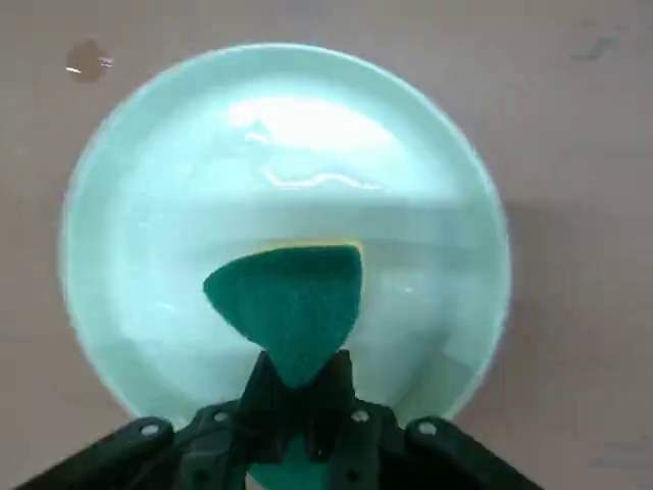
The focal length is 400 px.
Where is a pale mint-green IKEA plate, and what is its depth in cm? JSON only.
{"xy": [153, 194], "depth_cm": 17.0}
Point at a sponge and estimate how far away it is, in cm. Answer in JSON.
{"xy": [291, 303], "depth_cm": 13.4}
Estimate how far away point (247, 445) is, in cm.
10.5
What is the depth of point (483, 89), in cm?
15.5
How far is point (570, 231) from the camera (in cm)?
16.3
